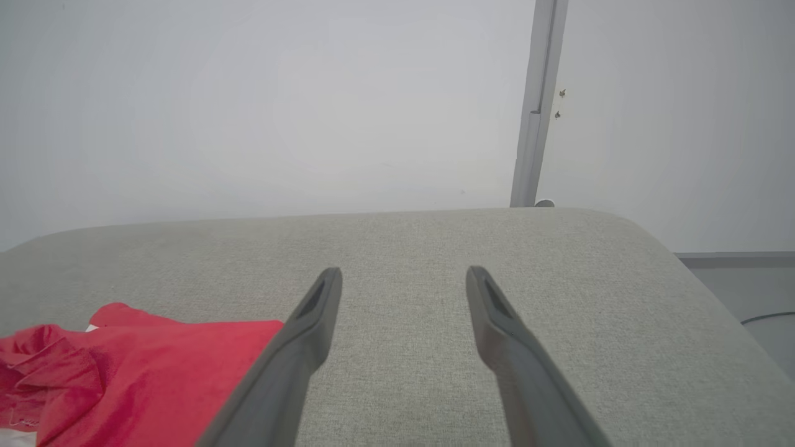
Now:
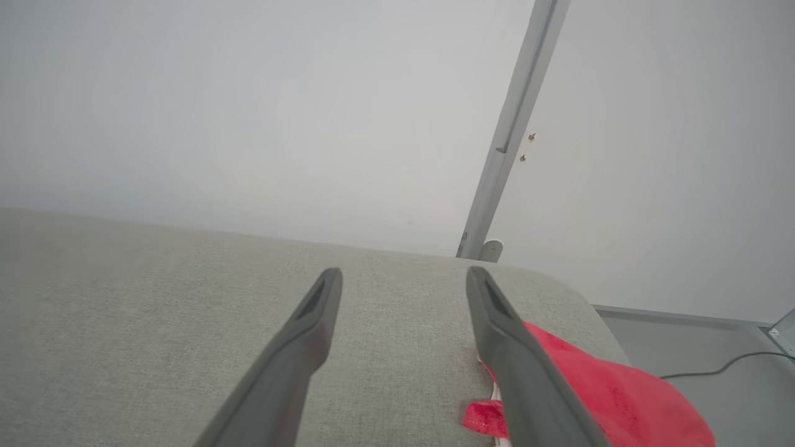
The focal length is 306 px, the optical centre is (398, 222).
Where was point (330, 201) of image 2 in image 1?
[389, 183]
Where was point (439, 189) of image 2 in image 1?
[482, 157]
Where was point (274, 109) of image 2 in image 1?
[336, 113]
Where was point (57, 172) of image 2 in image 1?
[182, 194]
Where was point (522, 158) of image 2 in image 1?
[556, 114]
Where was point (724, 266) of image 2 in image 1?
out of view
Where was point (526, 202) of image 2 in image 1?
[570, 158]
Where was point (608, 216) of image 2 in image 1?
[659, 158]
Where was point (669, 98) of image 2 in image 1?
[694, 29]
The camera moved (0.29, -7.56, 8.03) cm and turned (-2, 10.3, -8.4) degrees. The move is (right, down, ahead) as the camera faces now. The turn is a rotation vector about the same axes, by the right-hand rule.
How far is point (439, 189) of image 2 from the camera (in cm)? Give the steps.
In image 1: (482, 157)
Lens distortion: small
With the camera's turn undone = (482, 157) rotated by (2, -10.3, 8.4) degrees = (435, 157)
Disparity in y = 157 - 189 = -32 px
Pixels from centre = 157 - 222 = -65 px
Depth = (focal length * move down - pixels from centre * move ahead) / disparity = (306 * (-7.56) - (-65) * 8.03) / (-32) = (-2313.36 - (-521.95)) / (-32) = -1791.41 / (-32) = 56.0 cm
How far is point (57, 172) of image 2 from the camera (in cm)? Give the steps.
In image 1: (182, 194)
Lens distortion: too large to triangulate
Depth by eye ≈ 48.3 cm
